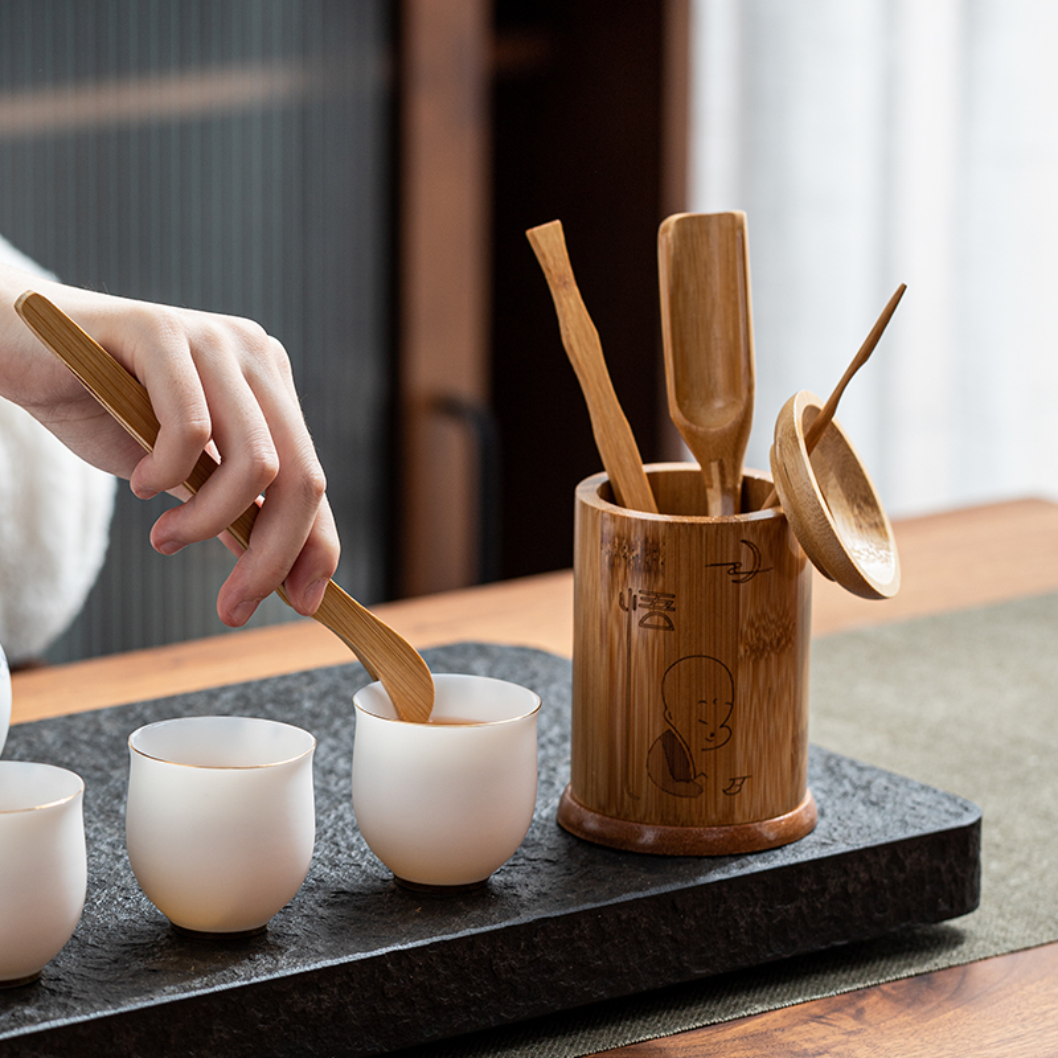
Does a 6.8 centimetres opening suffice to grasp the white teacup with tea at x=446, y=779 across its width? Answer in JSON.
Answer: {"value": true}
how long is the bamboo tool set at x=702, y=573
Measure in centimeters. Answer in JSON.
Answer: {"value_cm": 18.8}
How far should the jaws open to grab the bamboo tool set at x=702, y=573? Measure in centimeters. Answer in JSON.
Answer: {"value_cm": 9.5}
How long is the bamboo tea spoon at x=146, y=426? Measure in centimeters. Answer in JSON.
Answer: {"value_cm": 16.3}
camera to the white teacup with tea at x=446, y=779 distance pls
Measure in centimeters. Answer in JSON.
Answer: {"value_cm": 64.4}
